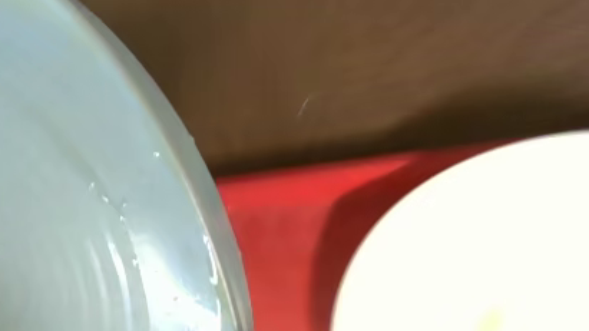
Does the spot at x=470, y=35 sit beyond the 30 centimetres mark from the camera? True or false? false
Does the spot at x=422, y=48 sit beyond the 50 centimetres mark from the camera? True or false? false
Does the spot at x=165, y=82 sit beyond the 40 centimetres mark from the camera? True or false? false
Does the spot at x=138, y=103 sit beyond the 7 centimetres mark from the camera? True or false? true
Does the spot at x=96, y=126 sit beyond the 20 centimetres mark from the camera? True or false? false
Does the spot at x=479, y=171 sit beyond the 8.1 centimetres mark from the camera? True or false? true
